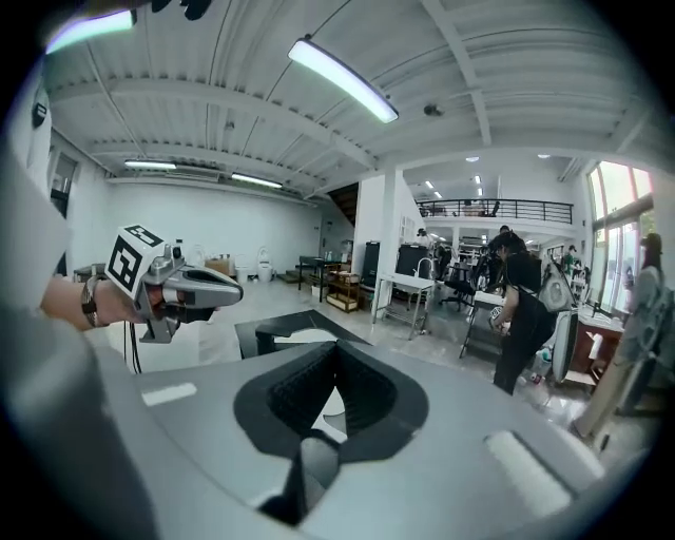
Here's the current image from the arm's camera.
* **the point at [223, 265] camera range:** 11.9 ft.
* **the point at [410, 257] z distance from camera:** 8.7 ft.
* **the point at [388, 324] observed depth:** 8.0 ft.
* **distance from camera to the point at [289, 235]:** 17.1 ft.
